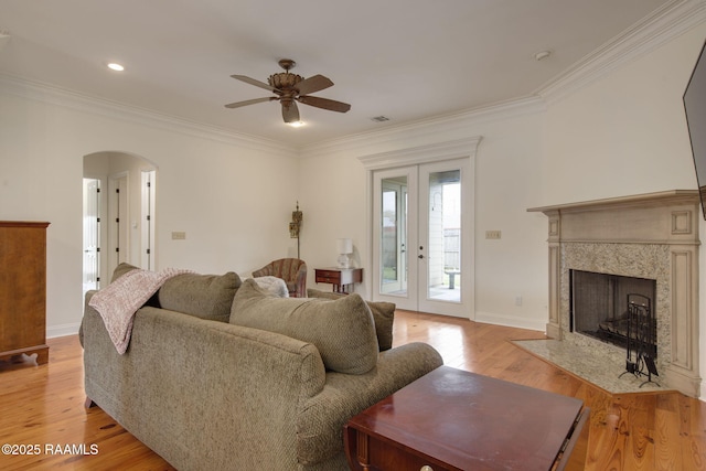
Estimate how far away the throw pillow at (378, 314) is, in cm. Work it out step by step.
Edges: (307, 295), (395, 311)
True size ≈ 39.3 cm
Size in the image = √((395 − 307)² + (311 − 295)²) = 89 px
Focal length ≈ 370 px
Distance from the camera = focal length × true size ÷ size in the image = 370 × 39.3 ÷ 89 = 163.4 cm
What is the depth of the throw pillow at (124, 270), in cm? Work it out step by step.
Edges: (110, 281), (139, 267)
True size ≈ 21.3 cm
Size in the image = √((139 − 110)² + (281 − 267)²) = 32 px
Distance from the camera = focal length × true size ÷ size in the image = 370 × 21.3 ÷ 32 = 246.3 cm
